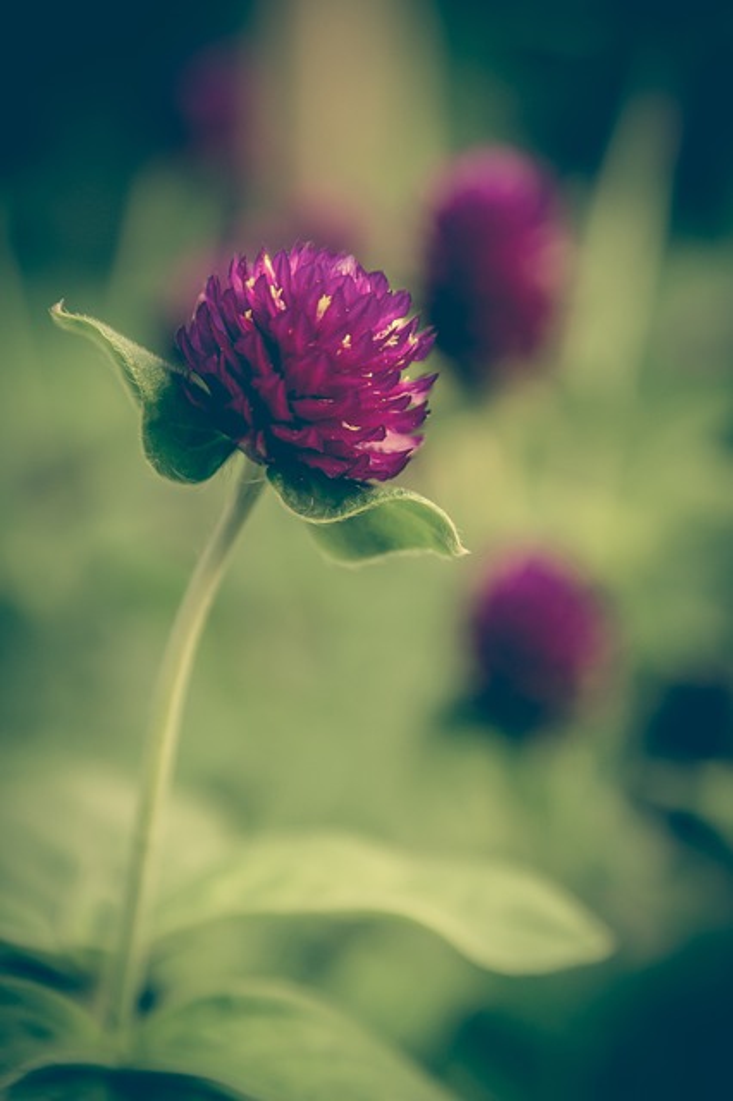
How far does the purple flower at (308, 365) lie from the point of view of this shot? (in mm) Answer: ~136 mm
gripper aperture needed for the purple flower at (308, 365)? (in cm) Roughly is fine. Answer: ~2 cm
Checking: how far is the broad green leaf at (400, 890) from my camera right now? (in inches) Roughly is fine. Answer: ~6 in
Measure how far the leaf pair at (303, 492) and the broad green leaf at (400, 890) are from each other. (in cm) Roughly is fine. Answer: ~4 cm
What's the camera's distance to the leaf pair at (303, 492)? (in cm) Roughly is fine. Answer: ~14 cm
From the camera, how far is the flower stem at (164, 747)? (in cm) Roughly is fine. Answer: ~14 cm
